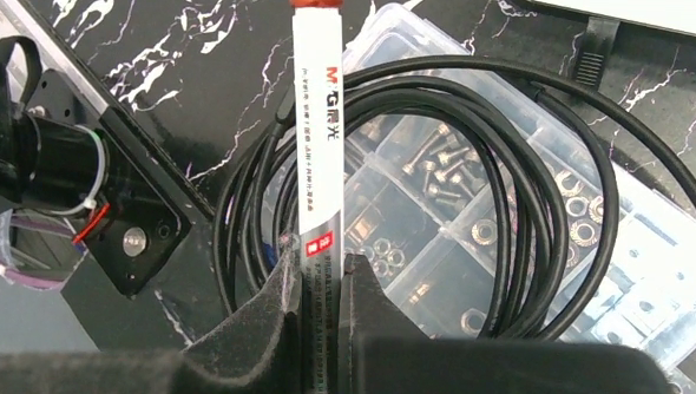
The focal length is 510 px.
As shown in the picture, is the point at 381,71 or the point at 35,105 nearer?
the point at 381,71

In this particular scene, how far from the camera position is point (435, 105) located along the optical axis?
21.8 cm

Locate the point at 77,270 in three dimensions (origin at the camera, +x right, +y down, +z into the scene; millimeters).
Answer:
(-197, 54, 372)

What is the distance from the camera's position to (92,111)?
1.271 ft

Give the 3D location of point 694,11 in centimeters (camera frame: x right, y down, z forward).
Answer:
(14.4, -7.7, 20.9)

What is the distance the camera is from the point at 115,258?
0.355 m

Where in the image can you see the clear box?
(668, 284)

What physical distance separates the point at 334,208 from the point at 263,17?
0.864ft

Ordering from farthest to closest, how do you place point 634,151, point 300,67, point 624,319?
point 634,151 > point 624,319 > point 300,67

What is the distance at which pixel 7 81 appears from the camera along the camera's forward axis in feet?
0.959

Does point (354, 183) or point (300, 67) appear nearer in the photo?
point (300, 67)

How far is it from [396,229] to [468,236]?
0.111ft

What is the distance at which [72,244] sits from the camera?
1.237ft

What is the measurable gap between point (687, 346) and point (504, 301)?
0.067 meters

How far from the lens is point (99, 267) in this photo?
0.363 meters

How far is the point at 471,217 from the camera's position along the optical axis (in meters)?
0.225

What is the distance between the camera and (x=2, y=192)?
28.4cm
